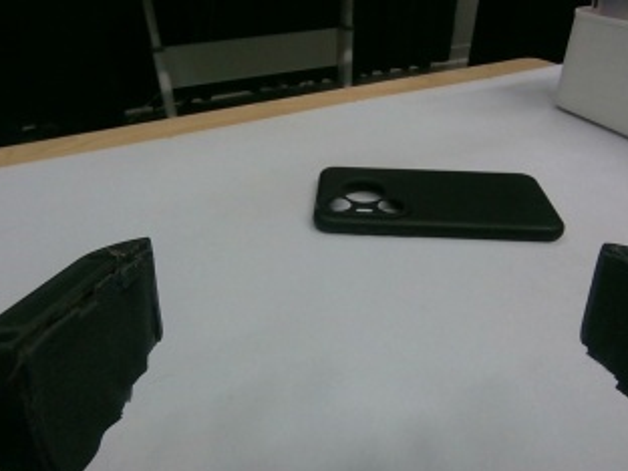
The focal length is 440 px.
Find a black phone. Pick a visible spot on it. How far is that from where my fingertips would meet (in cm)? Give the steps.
Where the fingertips would meet: at (367, 271), depth ≈ 11.4 cm
Black phone: at (437, 204), depth ≈ 29.8 cm
Forward = object depth − fingertip depth = 29.8 − 11.4 = 18.4 cm
Right of the fingertips ≈ 6.4 cm
Down from the fingertips ≈ -3.3 cm
Straight-line distance = √(forward² + right² + down²) = √(18.4² + 6.4² + (-3.3)²) = 19.8 cm
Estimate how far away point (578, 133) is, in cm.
42.1
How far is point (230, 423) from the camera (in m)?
0.18
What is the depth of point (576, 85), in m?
0.44
